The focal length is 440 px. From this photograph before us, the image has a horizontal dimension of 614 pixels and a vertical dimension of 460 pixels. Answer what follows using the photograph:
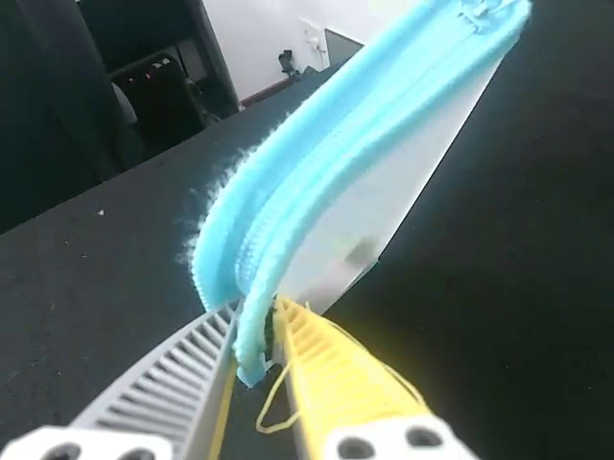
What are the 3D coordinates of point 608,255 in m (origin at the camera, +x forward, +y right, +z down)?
(0.276, 0.197, 0.020)

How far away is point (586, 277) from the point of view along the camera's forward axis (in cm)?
27.1

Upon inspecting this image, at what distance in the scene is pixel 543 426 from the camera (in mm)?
222

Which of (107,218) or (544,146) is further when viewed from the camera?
(107,218)

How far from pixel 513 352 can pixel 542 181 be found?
147 millimetres

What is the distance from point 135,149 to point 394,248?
60.8 centimetres

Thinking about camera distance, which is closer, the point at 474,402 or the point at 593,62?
the point at 474,402

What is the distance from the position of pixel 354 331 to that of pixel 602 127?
265mm

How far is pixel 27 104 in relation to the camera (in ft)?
2.053

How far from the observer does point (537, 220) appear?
0.309m

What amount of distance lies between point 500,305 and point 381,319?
0.243 feet

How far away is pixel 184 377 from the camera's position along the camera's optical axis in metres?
0.092

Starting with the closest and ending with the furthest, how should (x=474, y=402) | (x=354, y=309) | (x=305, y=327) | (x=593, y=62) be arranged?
(x=305, y=327), (x=474, y=402), (x=354, y=309), (x=593, y=62)

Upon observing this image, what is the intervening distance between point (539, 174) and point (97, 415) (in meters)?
0.350

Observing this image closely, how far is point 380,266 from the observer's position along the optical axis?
32.1cm

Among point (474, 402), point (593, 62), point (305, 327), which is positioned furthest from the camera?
point (593, 62)

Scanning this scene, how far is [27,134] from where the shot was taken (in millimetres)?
646

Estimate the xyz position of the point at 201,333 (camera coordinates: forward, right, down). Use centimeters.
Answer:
(11.0, -2.4, 2.7)

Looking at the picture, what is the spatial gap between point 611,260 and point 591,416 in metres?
0.104

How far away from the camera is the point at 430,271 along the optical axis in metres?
0.306

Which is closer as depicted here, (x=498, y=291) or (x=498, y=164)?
(x=498, y=291)

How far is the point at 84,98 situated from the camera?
67.4 centimetres

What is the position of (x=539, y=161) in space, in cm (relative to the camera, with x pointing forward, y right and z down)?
(34.9, 19.3, -5.0)
